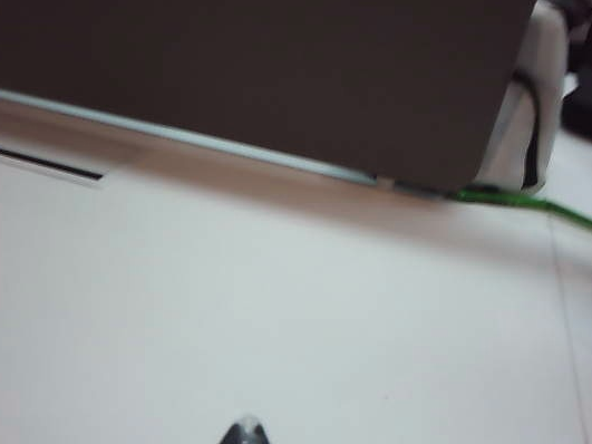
**Question:** The point at (47, 202) — depth? (Unit: mm) No need to be exact.
**Answer:** ~549 mm.

**Question:** What's the camera depth reading for the point at (380, 225)? (Unit: mm) No need to be exact.
**Answer:** ~570 mm.

**Question:** Estimate the distance from the camera to the point at (155, 333). (Unit: mm) No need to be exact.
**Answer:** ~412 mm.

**Question:** How far does the camera sit from the point at (83, 240)? (Unit: mm) No need to be exact.
**Answer:** ~502 mm.

**Question:** How far into the scene is the point at (222, 87), counting from the camera? (Unit: mm) No need to be exact.
**Answer:** ~621 mm.

**Question:** Checking: how far is the point at (449, 357) from my camera right now? (Unit: mm) No need to be exact.
**Answer:** ~419 mm.

**Question:** What's the camera's distance to the point at (52, 374)? (Unit: mm) No need to be exact.
**Answer:** ~370 mm.

**Question:** Measure the straight-line distance from the point at (155, 333) to the point at (47, 202). (Unit: mm) No need to be exact.
**Answer:** ~235 mm.

